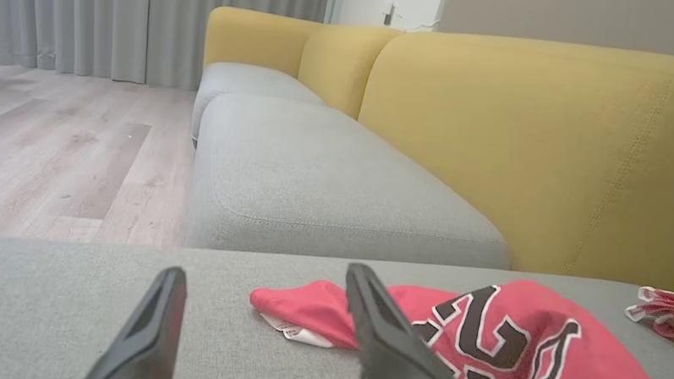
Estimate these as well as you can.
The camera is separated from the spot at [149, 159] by 1.74 m.
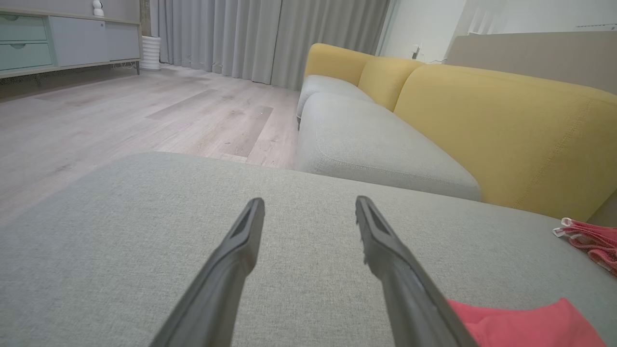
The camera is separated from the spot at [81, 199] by 0.29 m.
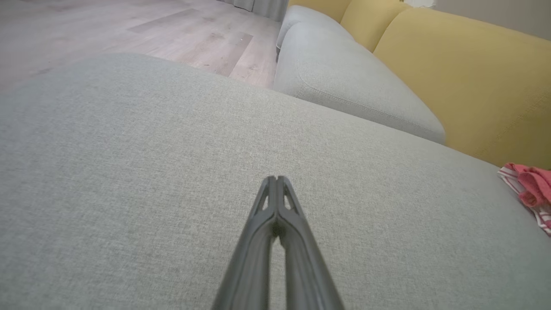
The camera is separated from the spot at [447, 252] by 0.21 m.
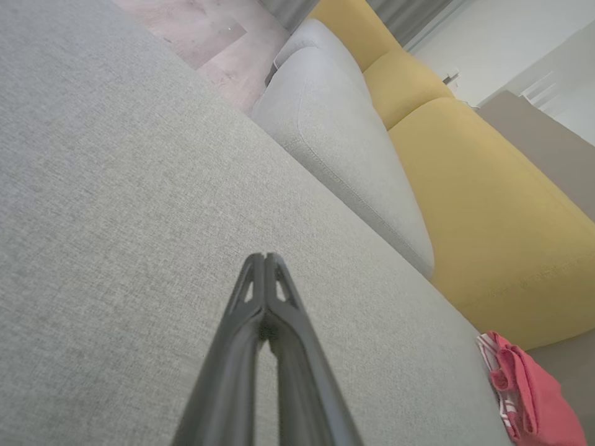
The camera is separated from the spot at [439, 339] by 0.40 m.
